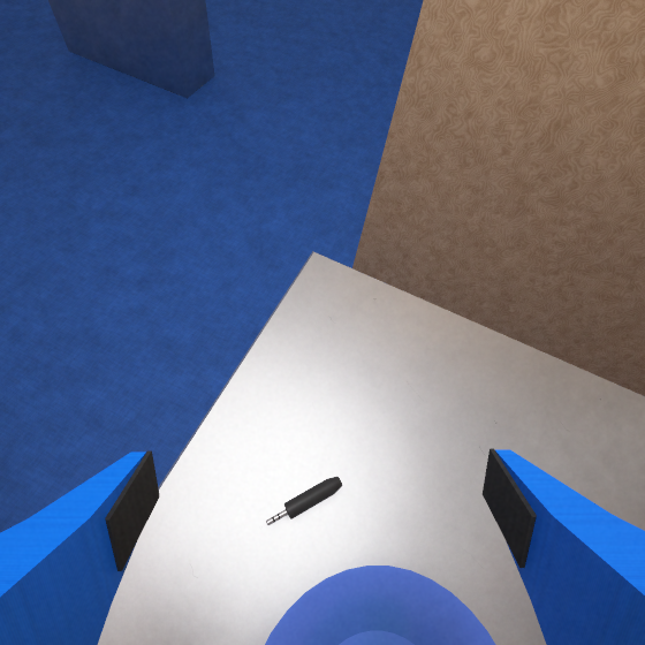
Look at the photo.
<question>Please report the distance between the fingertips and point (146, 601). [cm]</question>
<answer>19.3</answer>
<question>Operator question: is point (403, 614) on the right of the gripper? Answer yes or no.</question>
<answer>yes</answer>
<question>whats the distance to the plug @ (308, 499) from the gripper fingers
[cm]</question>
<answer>16.1</answer>
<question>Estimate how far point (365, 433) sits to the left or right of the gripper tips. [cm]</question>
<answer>right by 3.2</answer>
